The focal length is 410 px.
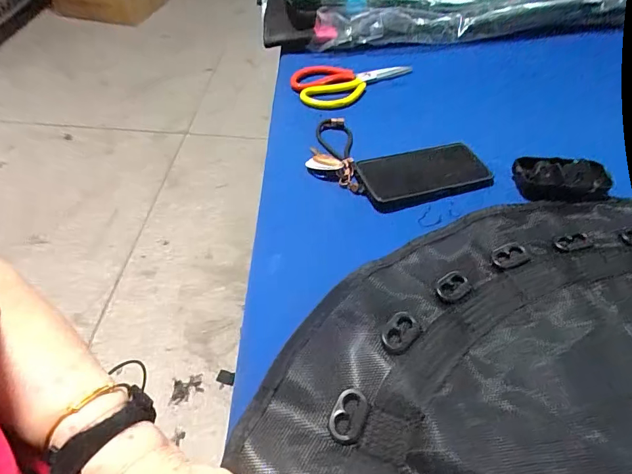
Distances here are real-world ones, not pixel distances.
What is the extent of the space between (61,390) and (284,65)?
0.600 m

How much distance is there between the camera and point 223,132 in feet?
6.294

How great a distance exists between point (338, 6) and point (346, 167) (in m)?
0.407

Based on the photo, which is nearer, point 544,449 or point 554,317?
point 544,449

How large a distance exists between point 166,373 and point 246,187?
79.2 centimetres

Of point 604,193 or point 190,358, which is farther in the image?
point 190,358

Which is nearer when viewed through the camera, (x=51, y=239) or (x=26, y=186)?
(x=51, y=239)

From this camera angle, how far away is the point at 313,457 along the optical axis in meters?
0.304

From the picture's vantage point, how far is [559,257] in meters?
0.436

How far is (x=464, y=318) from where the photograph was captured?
0.380 m

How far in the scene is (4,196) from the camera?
1614 mm

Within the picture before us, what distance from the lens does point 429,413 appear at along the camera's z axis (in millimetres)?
316

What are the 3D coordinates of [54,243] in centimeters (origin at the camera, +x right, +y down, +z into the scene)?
(-91.6, 2.2, 143.4)

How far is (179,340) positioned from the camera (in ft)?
3.822

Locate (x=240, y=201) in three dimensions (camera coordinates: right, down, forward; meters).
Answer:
(-0.285, -0.133, 1.548)

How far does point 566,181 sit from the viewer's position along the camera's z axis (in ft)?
1.664

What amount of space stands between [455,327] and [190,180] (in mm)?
1479

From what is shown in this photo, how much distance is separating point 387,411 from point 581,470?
14.3 cm

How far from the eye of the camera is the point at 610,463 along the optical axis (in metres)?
0.299

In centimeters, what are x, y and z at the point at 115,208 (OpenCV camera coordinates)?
(-75.3, -10.7, 153.4)

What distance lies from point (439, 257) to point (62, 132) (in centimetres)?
199.2

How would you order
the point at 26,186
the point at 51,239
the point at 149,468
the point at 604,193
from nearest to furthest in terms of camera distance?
the point at 149,468 → the point at 604,193 → the point at 51,239 → the point at 26,186

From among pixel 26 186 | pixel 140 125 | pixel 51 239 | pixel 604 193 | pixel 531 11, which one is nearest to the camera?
pixel 604 193
